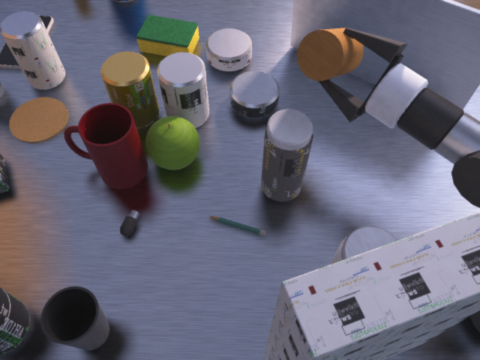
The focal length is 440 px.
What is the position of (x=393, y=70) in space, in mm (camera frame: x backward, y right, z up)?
(-529, 183, 130)

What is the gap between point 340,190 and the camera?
2.265ft

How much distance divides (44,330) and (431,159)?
61.0 cm

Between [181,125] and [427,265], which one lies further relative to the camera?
[181,125]

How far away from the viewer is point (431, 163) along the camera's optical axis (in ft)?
2.354

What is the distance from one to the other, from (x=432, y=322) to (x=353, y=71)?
547 millimetres

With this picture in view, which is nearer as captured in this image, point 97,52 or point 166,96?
point 166,96

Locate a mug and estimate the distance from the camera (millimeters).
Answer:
(115, 157), 620 millimeters

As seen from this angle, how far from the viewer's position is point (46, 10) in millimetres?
915

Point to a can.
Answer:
[184, 87]

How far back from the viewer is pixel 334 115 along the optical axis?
769 mm

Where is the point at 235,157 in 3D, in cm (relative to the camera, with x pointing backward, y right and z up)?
(-72.3, -0.8, 3.6)

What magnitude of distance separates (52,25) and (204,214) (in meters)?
0.535

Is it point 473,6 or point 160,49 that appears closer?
point 160,49

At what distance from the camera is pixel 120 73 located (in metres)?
0.671

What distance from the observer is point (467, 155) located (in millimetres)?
503

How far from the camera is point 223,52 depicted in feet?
2.625

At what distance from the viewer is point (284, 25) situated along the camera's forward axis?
0.890m

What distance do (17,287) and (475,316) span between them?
61.1cm
